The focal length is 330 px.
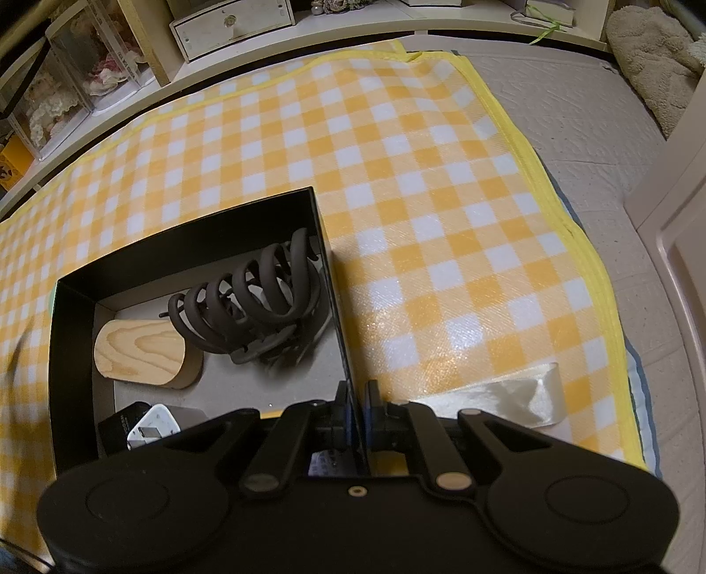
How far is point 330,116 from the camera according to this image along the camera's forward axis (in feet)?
0.838

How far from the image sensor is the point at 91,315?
19.3 centimetres

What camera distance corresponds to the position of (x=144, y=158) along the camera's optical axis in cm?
26.0

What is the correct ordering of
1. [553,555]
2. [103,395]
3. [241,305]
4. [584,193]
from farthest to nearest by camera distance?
1. [584,193]
2. [103,395]
3. [241,305]
4. [553,555]

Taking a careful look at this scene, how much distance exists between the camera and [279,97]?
10.70 inches

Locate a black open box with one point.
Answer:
(71, 353)

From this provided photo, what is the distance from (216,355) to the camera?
204 mm

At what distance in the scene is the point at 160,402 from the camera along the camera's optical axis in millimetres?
195

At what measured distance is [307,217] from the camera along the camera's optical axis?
0.567 ft

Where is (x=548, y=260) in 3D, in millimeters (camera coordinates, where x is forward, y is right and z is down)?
(186, 122, -30)

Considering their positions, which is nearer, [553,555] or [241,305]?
[553,555]

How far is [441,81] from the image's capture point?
248 millimetres

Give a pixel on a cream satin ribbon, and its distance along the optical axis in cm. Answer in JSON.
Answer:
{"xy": [508, 398], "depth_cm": 16.5}

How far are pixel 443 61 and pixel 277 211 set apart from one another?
23.3cm

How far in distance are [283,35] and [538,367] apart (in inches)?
19.23

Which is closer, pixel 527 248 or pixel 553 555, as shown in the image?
pixel 553 555

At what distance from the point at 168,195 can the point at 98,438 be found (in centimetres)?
21.3

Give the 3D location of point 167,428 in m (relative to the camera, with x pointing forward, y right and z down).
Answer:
(0.150, -0.106, 0.067)

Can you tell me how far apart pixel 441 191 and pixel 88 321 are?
0.938 feet
